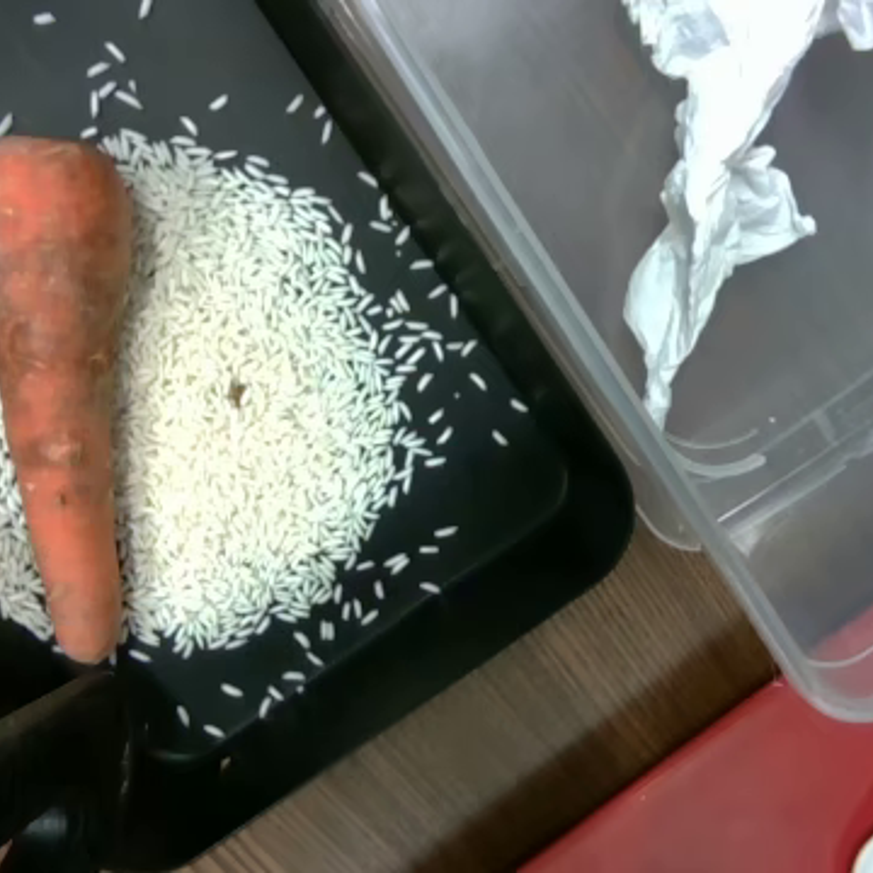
In the wrist camera's image, what's the vertical gap between the red serving tray at pixel (767, 799) and the gripper's pointing direction? Reply in plain English.
A correction of 7.0 in down.

I need to center on the white tissue at pixel (728, 44). Shift left or right? Reply in plain English.
Right for the white tissue at pixel (728, 44).

How far must the end effector travel sideways and vertically to aim directly at the carrot at pixel (44, 202)? Reply in plain English.
Shift 4.4 in to the left and 1.6 in up.

how much further forward from the jaw tips to the red serving tray at pixel (767, 799)
Reply in plain English.
Something like 5.3 in.

